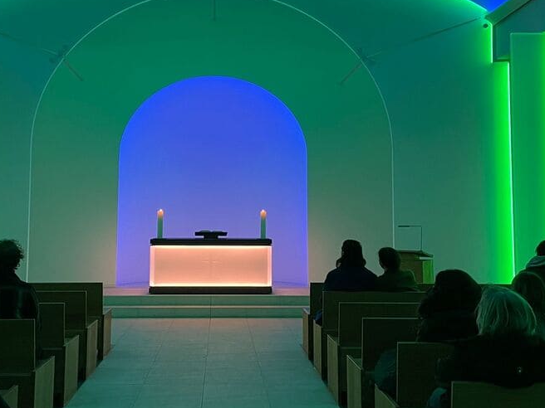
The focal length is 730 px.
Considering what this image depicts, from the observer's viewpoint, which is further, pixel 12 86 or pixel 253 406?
pixel 12 86

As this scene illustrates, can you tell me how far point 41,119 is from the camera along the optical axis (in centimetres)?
996

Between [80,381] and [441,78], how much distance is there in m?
6.84

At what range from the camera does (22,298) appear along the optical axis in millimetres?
4169

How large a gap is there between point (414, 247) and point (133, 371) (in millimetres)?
5507

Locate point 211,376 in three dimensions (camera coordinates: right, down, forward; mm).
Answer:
(-454, 1270, 5458)

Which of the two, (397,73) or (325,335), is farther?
(397,73)

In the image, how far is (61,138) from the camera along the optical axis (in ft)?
33.4

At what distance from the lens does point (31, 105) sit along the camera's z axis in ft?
32.1

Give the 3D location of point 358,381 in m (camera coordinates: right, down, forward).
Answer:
(0.45, 0.94, 3.95)

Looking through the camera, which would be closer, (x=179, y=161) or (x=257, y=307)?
(x=257, y=307)

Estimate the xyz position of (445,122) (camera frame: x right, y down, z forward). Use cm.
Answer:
(237, -112, 1014)

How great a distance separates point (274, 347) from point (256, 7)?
5580 mm

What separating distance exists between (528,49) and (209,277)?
4.89 metres

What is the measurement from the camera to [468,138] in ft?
33.0

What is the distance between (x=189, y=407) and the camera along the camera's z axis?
14.9ft

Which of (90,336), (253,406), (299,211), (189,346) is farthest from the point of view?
(299,211)

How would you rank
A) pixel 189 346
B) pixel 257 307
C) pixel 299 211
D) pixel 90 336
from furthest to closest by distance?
pixel 299 211 > pixel 257 307 > pixel 189 346 > pixel 90 336

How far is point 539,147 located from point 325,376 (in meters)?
4.75

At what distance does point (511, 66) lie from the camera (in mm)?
8840

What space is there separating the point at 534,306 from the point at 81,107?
823 centimetres

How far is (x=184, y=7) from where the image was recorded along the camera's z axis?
10.5 metres

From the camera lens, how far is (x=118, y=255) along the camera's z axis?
11411mm
